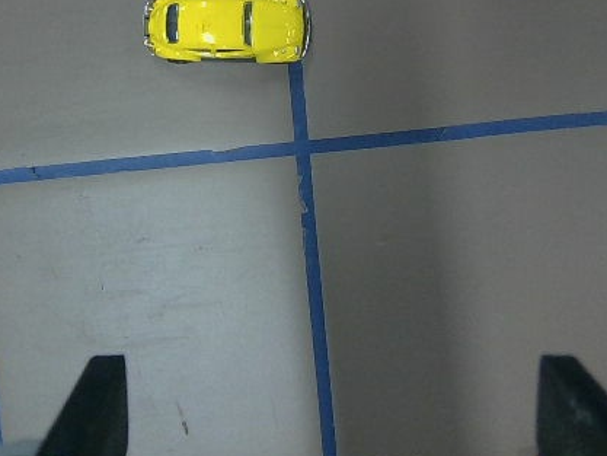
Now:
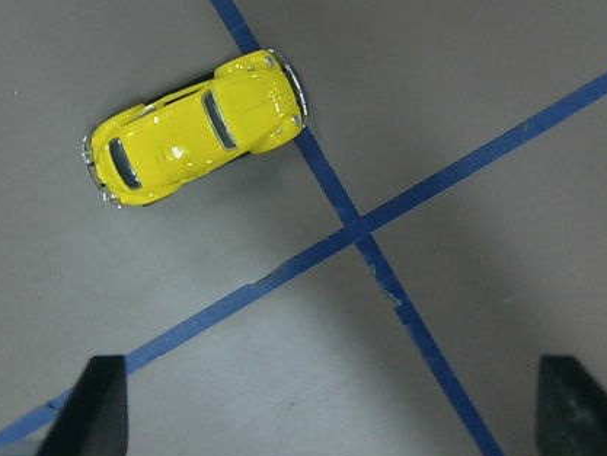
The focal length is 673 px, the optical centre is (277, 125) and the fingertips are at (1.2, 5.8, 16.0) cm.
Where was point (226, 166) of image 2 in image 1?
[235, 61]
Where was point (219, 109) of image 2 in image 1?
[251, 16]
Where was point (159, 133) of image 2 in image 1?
[206, 12]
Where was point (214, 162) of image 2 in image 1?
[232, 50]
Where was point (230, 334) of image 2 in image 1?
[182, 178]
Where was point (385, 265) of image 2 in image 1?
[308, 180]
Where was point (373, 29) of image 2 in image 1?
[374, 21]
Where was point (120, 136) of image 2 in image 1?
[179, 3]
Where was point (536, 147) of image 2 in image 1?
[445, 148]
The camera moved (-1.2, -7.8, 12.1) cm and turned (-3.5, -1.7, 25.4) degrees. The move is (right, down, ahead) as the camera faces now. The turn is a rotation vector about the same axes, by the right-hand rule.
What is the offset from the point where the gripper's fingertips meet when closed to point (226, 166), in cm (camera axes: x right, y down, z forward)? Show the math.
In image 1: (235, 61)
Lens distortion: small
With the camera's turn undone = (235, 61) rotated by (3.5, 1.7, -25.4) degrees = (222, 41)
Parallax in y = 41 - 166 = -125 px
Pixels from centre = 41 - 125 = -84 px
Depth = (focal length * move down - pixels from centre * move ahead) / parallax = (673 * (-7.8) - (-84) * 12.1) / (-125) = (-5249.4 - (-1016.4)) / (-125) = -4233 / (-125) = 33.9 cm
Right of the camera = (x - centre x) * depth / focal length = (226 - 277) * 33.9 / 673 = -2.6 cm
Down from the camera = (y - centre y) * depth / focal length = (166 - 125) * 33.9 / 673 = 2.1 cm
Offset = (right, down, depth) - fingertips = (-2.6, 2.1, 33.9) - (1.2, 5.8, 16.0) = (-3.8, -3.7, 17.9) cm
Between the fingers? no
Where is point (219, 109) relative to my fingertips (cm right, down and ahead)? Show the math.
In image 1: (251, 16)
Lens distortion: small
With the camera's turn undone = (251, 16) rotated by (3.5, 1.7, -25.4) degrees = (216, -7)
Parallax in y = -7 - 109 = -116 px
Pixels from centre = -7 - 125 = -132 px
Depth = (focal length * move down - pixels from centre * move ahead) / parallax = (673 * (-7.8) - (-132) * 12.1) / (-116) = (-5249.4 - (-1597.2)) / (-116) = -3652.2 / (-116) = 31.5 cm
Right of the camera = (x - centre x) * depth / focal length = (219 - 277) * 31.5 / 673 = -2.7 cm
Down from the camera = (y - centre y) * depth / focal length = (109 - 125) * 31.5 / 673 = -0.7 cm
Offset = (right, down, depth) - fingertips = (-2.7, -0.7, 31.5) - (1.2, 5.8, 16.0) = (-3.9, -6.5, 15.5) cm
Between the fingers? no
